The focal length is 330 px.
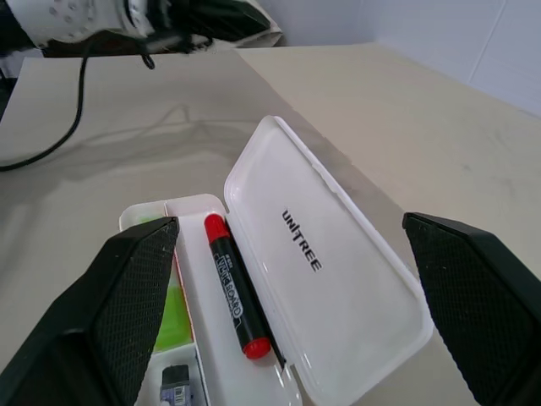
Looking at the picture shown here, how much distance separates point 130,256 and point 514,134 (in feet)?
2.020

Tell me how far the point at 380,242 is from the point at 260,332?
0.095 metres

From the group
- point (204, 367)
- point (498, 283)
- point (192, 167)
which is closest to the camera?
point (498, 283)

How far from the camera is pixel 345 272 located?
0.605 feet

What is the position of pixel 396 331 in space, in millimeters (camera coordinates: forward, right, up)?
(153, 60, -60)

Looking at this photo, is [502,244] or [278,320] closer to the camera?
[502,244]

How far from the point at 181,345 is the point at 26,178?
24.7cm

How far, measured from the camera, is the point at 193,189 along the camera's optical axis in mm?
340

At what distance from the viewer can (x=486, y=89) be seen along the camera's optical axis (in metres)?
0.599

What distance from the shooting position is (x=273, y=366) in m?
0.209

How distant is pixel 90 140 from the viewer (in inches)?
15.32

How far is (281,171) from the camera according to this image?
250 millimetres

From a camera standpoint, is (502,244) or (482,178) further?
(482,178)

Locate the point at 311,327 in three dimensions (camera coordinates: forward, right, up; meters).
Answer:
(0.198, 0.027, -0.075)

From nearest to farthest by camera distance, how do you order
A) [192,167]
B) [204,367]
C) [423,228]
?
[423,228] → [204,367] → [192,167]

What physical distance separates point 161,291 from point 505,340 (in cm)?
7.6

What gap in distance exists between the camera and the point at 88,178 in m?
0.339

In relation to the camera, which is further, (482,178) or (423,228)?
(482,178)

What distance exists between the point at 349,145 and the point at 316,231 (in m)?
0.257

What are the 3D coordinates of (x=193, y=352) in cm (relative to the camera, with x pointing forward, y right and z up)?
(21.4, -4.7, -9.7)

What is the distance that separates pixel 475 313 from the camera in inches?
2.68

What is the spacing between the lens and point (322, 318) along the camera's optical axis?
0.192m

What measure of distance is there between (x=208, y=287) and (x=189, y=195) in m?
0.112
